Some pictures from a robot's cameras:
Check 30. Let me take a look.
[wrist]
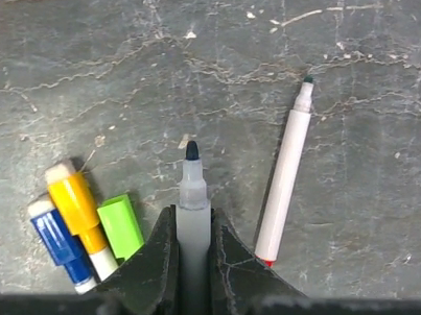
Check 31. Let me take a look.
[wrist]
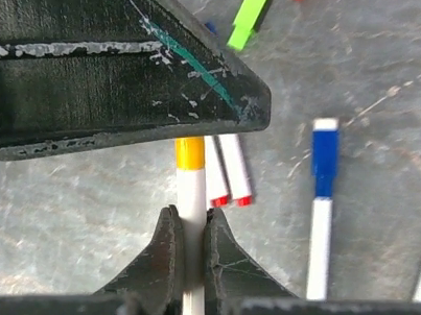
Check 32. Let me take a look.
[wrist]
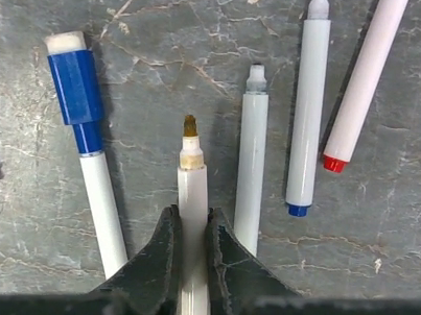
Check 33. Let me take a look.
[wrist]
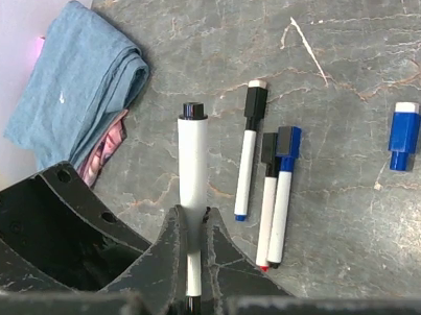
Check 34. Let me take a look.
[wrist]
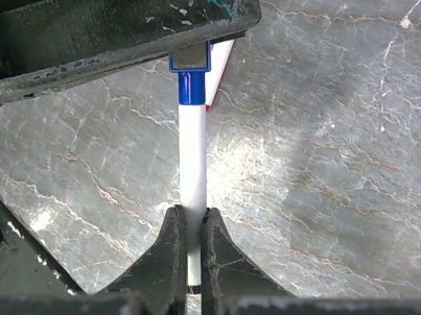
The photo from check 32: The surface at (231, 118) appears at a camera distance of 15 cm.
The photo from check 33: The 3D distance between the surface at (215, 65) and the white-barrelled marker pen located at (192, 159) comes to 25 cm.
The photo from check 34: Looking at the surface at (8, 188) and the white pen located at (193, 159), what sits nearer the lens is the white pen located at (193, 159).
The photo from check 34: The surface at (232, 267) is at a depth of 9 cm.
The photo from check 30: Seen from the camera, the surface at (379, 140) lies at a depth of 18 cm.
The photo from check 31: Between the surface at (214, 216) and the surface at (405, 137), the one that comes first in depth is the surface at (214, 216).
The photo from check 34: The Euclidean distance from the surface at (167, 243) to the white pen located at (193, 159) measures 4 cm.
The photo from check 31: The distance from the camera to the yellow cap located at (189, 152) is 12 cm.
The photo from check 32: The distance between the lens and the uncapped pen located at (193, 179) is 12 cm.
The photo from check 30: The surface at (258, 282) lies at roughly 8 cm from the camera.
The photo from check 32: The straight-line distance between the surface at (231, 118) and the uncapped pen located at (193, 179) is 4 cm.
